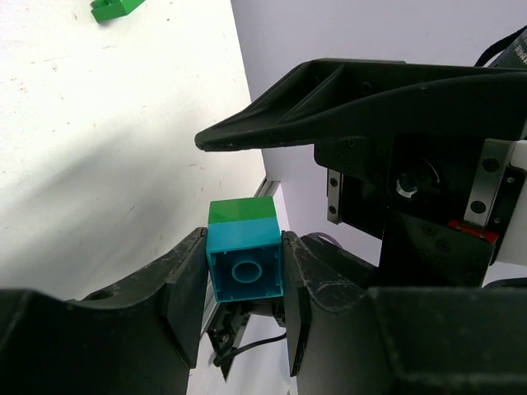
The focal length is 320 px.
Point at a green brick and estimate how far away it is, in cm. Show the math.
Position in the image: (251, 207)
Opposite edges: (209, 212), (274, 206)
Size in the image = sqrt((274 - 209)**2 + (212 - 206)**2) = 65 px
True size ~ 3.1 cm
Depth = focal length * true size / size in the image = 320 * 3.1 / 65 = 15.3 cm
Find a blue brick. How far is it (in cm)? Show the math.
Position in the image: (244, 248)
Opposite edges: (241, 220), (249, 299)
Size in the image = sqrt((249 - 241)**2 + (299 - 220)**2) = 79 px
True size ~ 3.6 cm
Depth = focal length * true size / size in the image = 320 * 3.6 / 79 = 14.6 cm
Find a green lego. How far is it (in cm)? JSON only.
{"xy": [101, 14], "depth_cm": 25.7}
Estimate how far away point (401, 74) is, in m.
0.14
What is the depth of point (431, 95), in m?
0.12
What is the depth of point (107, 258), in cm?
27.3
